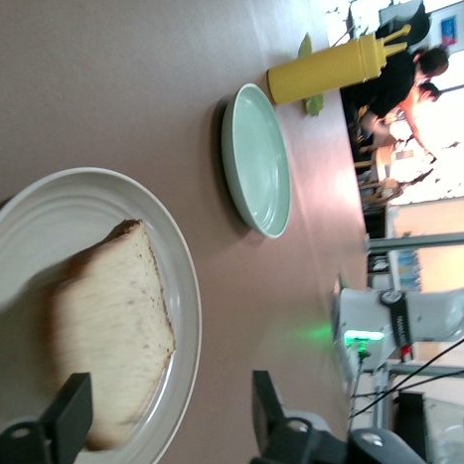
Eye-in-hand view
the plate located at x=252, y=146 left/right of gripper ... Right.
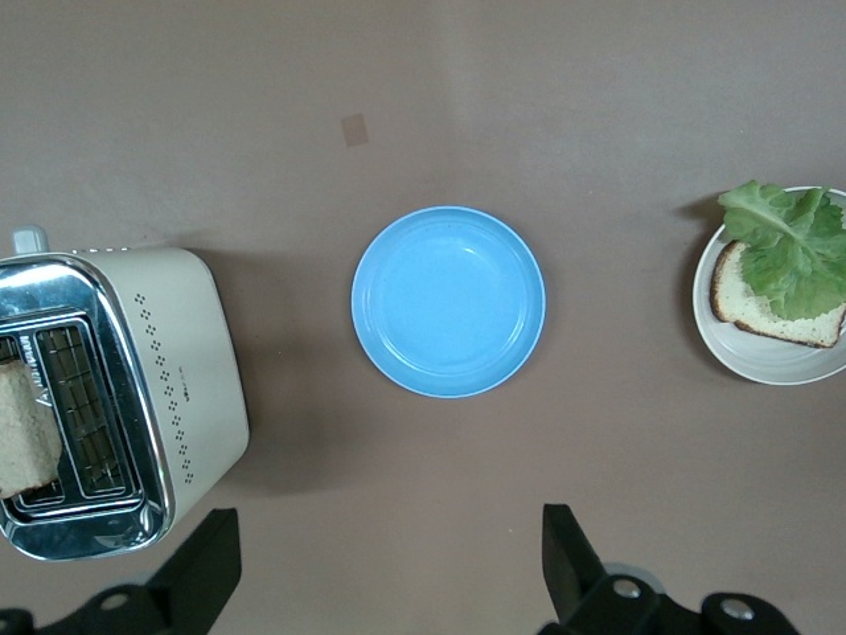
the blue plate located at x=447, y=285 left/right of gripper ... Right.
